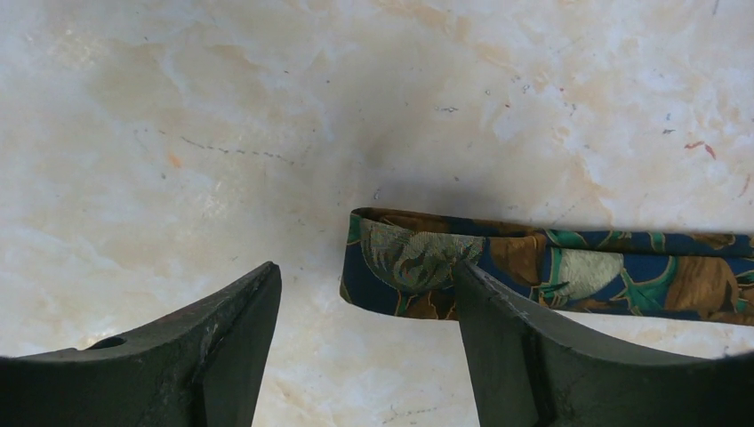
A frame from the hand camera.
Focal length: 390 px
**Question:** In this picture, the fabric located at (658,275) is left of the gripper or right?
**Answer:** Right

**Question:** How much farther forward along the gripper's pointing direction is the fabric located at (658,275) than the fingertips?
**Answer:** 2.8 cm

